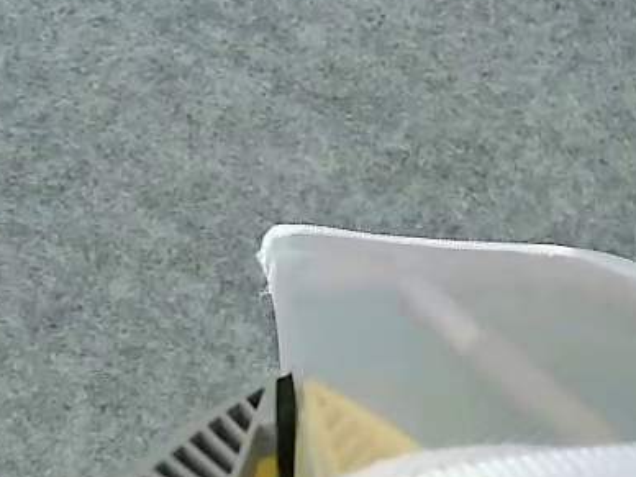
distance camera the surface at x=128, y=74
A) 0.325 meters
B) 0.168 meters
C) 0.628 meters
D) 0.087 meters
A
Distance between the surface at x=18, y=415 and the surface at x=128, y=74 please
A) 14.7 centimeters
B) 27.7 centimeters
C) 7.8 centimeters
A
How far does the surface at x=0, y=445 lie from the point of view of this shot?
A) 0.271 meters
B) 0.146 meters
A
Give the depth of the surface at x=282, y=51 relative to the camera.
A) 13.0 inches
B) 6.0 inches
A
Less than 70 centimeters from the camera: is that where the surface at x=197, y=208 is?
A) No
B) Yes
B
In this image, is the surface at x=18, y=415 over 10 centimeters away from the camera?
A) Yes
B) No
A
